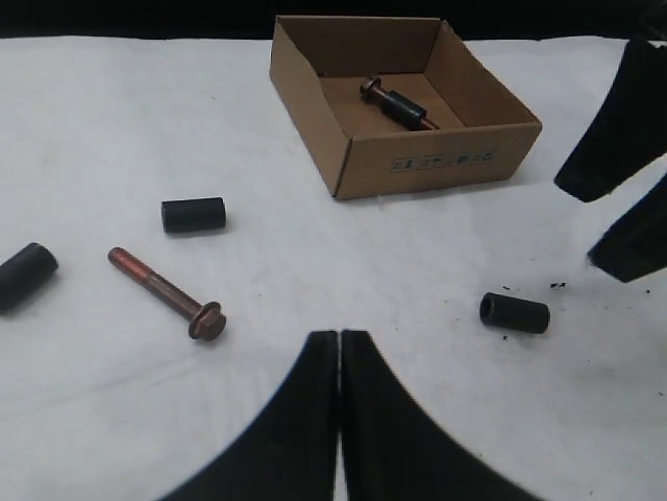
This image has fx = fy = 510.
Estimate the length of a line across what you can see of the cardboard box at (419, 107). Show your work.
True size ≈ 17.5 cm
Edges: (286, 107), (525, 107)
Size in the image = 525 - 286 = 239 px
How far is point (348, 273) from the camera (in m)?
0.291
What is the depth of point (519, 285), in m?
0.314
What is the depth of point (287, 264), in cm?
28.6
